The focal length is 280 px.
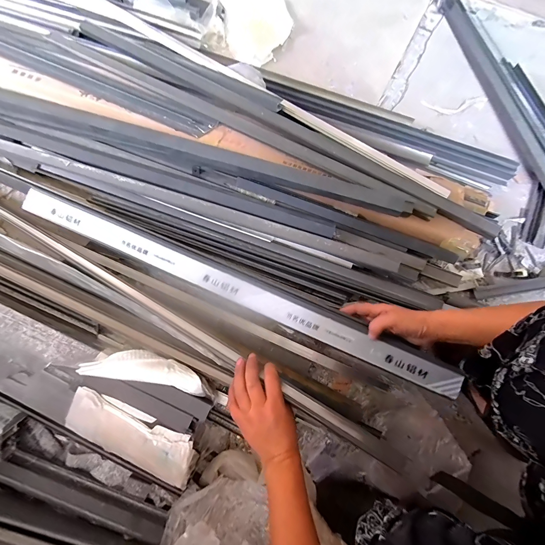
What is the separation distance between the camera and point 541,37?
0.726 meters

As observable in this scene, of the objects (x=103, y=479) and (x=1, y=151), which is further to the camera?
(x=1, y=151)

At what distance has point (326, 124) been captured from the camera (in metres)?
0.593

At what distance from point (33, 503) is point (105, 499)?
0.118 m

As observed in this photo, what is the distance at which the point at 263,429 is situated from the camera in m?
0.391

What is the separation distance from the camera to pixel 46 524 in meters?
0.438

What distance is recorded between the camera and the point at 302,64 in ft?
2.411

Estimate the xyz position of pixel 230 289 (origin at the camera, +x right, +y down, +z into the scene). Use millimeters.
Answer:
(-76, 30, 494)

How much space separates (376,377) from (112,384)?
0.472 m

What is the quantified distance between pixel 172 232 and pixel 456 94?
788mm

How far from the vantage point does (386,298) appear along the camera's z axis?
53.1 centimetres

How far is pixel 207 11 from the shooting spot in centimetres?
71.7

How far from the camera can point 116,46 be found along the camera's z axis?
0.654m

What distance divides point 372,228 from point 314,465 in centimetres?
45.1

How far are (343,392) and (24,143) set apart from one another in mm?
854

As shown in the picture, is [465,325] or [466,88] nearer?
[465,325]

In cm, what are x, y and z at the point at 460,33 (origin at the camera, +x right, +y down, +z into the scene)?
(50.4, -63.9, 73.7)

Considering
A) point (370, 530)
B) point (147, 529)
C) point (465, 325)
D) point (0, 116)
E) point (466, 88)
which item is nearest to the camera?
point (370, 530)

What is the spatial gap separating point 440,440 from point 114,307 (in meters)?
0.656

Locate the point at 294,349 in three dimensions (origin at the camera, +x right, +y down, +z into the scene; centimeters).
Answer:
(4.4, 15.2, 54.0)

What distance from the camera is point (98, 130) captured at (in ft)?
1.886

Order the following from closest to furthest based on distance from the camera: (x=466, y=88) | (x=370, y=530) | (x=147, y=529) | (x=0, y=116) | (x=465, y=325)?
(x=370, y=530), (x=465, y=325), (x=147, y=529), (x=0, y=116), (x=466, y=88)

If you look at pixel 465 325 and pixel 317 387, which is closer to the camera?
pixel 465 325
